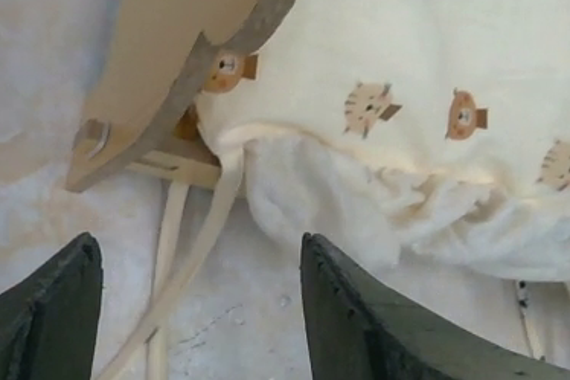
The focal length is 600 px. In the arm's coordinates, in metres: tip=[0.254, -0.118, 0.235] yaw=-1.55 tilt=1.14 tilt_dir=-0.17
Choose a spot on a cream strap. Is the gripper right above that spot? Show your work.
Cream strap: at (227, 188)
Where the gripper would land: (63, 285)
Gap right in the picture ≈ 0.060 m
Gap up in the picture ≈ 0.044 m
Picture right, in the arm's axes = (cos(yaw), sin(yaw)) = (cos(-1.55), sin(-1.55)) = (0.021, -1.000)
Picture up, in the arm's axes = (-sin(yaw), cos(yaw)) = (1.000, 0.021)
Move = gap right × picture right + gap up × picture up = 0.060 × (0.021, -1.000) + 0.044 × (1.000, 0.021) = (0.045, -0.059) m
Goal = tip + move = (0.254, -0.118) + (0.045, -0.059) = (0.299, -0.177) m
Length of the move = √(0.045² + (-0.059)²) = 0.074 m
Lined up (within 0.02 m)? 0.074 ≥ 0.02, so no
